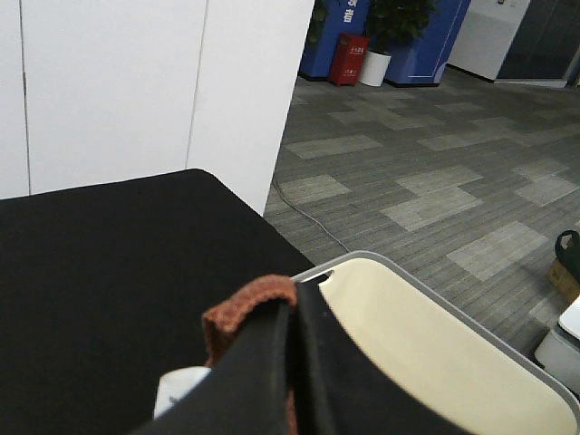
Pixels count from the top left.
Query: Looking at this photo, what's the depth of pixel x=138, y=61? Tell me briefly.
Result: The range from the camera to pixel x=138, y=61 is 103.8 centimeters.
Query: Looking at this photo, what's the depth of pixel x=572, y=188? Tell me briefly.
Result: The range from the camera to pixel x=572, y=188 is 376.1 centimeters.
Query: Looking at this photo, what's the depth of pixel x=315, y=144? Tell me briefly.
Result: The range from the camera to pixel x=315, y=144 is 345.2 centimeters.
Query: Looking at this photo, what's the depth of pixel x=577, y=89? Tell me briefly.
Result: The range from the camera to pixel x=577, y=89 is 776.2 centimeters.
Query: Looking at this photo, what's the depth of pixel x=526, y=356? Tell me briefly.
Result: The range from the camera to pixel x=526, y=356 is 190.7 centimeters.
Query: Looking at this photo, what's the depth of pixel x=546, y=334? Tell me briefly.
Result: The range from the camera to pixel x=546, y=334 is 206.2 centimeters.
